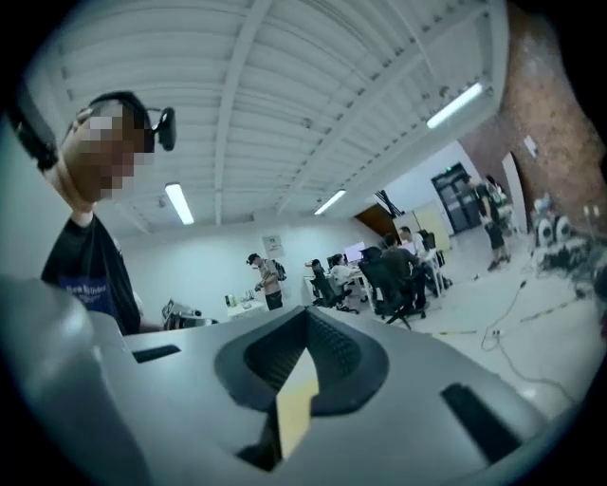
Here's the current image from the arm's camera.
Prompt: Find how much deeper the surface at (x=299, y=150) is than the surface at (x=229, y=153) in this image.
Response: approximately 0.39m

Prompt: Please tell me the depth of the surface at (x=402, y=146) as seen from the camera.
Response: approximately 2.28m

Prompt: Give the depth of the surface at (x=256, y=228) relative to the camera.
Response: approximately 3.64m

